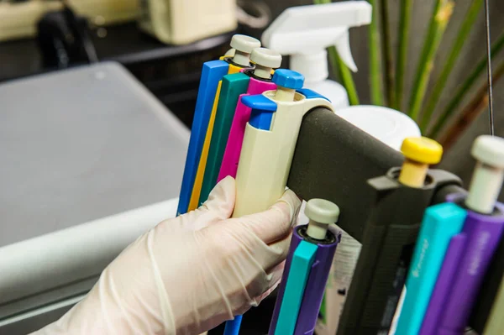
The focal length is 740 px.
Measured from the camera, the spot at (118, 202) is 0.647 m away.
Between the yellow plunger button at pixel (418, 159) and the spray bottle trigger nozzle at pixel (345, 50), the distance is 0.232 m.
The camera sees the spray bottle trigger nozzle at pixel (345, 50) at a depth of 0.538 m.
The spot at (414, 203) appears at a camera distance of 0.330 m.
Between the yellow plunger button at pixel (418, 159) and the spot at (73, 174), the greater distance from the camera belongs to the spot at (73, 174).
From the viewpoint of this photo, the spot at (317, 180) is 0.387 m away.
